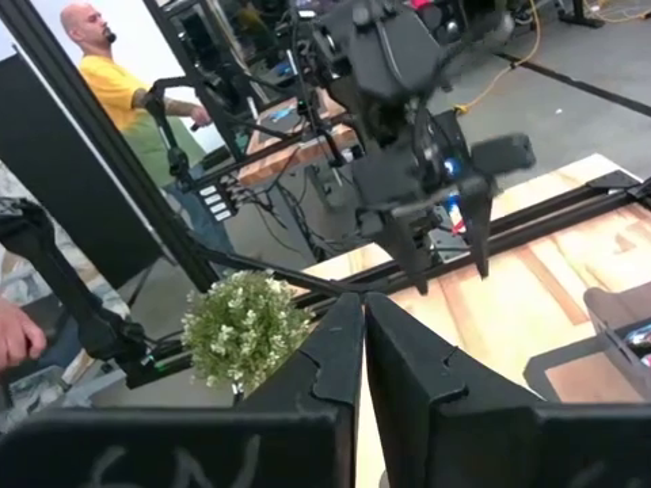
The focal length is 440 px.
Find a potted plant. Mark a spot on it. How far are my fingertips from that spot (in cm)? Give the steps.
Where the fingertips would meet: at (370, 315), depth ≈ 10.9 cm
Potted plant: at (244, 324), depth ≈ 58.6 cm
Ahead = object depth − fingertip depth = 58.6 − 10.9 = 47.7 cm
Right of the fingertips ≈ -12.0 cm
Down from the fingertips ≈ 9.4 cm
Total distance = √(ahead² + right² + down²) = √(47.7² + (-12.0)² + 9.4²) = 50.1 cm
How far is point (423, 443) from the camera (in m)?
0.066
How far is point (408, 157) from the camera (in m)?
0.344
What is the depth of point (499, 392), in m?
0.062
